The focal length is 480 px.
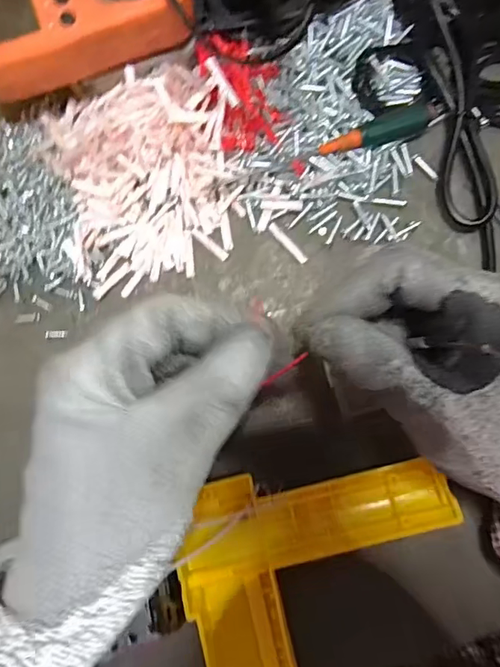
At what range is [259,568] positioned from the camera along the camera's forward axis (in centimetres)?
26.3

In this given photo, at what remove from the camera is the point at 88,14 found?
245 mm

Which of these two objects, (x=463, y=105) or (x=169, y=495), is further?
(x=463, y=105)

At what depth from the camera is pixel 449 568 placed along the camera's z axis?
0.274 meters

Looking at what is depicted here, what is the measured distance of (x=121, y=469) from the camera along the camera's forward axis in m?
0.152

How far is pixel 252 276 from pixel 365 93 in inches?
5.53

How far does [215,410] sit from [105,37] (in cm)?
21.7

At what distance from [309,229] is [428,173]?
84mm

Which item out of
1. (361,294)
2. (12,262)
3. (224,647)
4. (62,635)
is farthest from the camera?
(12,262)

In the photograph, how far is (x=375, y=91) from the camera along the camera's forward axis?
306 millimetres

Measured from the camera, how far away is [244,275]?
296 millimetres

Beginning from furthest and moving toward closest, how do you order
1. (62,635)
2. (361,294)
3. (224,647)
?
(224,647)
(361,294)
(62,635)

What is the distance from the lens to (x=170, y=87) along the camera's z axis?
0.280 metres

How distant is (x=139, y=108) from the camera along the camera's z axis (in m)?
0.282

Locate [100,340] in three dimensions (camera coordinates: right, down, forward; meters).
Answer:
(-0.052, 0.002, 0.165)

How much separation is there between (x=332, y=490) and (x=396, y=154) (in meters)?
0.207

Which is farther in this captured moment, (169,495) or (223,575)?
(223,575)

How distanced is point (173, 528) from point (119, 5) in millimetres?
261

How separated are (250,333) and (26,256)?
7.20 inches

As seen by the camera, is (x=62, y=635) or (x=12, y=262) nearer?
(x=62, y=635)

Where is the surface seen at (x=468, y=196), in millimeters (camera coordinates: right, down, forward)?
(137, -87, 304)

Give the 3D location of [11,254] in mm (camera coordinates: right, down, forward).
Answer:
(-147, -49, 287)

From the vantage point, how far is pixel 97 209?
28.6 centimetres
